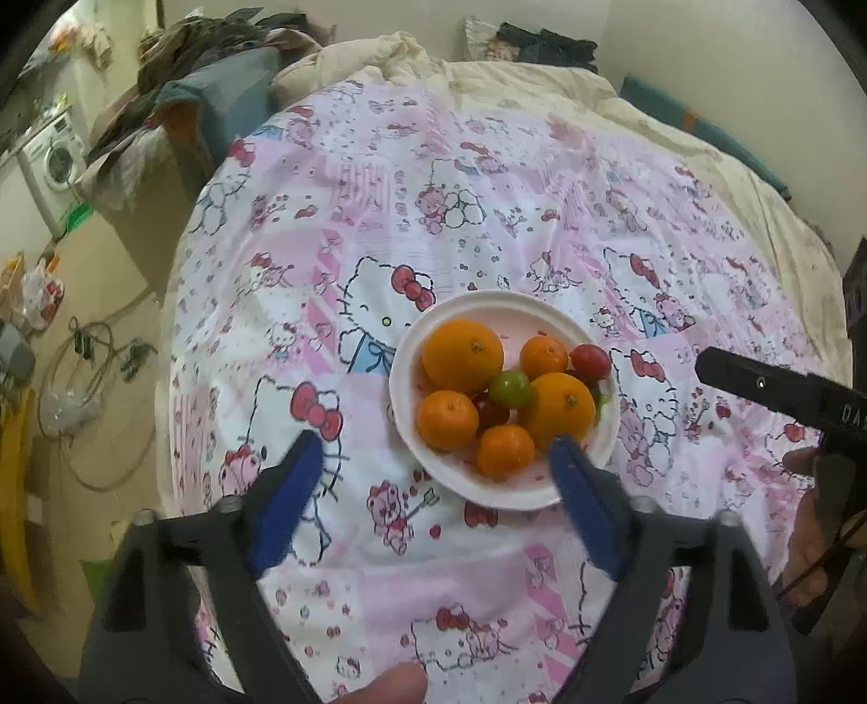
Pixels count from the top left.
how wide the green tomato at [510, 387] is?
3.2 cm.
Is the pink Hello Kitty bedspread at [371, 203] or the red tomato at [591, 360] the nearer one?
The red tomato.
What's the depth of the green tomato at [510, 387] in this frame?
23.6 cm.
